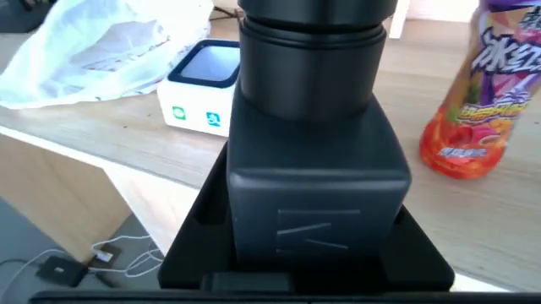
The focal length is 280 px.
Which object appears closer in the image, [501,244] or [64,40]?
[501,244]

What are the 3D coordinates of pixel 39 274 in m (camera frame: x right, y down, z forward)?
(-1.056, 0.564, 1.293)

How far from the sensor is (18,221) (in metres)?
1.469

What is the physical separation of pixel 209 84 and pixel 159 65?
168 mm

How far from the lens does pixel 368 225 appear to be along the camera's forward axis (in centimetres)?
6.3

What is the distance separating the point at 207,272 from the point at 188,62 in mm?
315

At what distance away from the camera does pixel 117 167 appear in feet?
1.010

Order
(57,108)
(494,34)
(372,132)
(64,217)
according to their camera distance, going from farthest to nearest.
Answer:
(64,217) > (57,108) > (494,34) > (372,132)

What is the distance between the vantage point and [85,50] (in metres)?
0.525

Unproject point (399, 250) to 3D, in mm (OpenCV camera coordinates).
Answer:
(35, 26, 73)

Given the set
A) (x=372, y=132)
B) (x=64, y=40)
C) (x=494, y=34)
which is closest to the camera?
(x=372, y=132)

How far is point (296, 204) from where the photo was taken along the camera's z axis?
0.059 metres

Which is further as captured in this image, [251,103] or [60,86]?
[60,86]

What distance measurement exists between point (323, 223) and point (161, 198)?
0.912 feet

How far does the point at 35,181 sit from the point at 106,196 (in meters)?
0.297

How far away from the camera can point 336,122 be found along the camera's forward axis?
66mm

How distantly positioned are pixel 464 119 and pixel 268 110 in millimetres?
213

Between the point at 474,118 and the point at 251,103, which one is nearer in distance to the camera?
the point at 251,103

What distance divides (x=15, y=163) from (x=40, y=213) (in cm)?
22.1

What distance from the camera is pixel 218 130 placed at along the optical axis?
1.039ft

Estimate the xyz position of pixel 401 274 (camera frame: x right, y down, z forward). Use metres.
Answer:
(0.032, 0.030, 0.067)

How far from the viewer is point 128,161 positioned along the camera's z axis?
0.313 meters

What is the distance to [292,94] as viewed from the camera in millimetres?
62
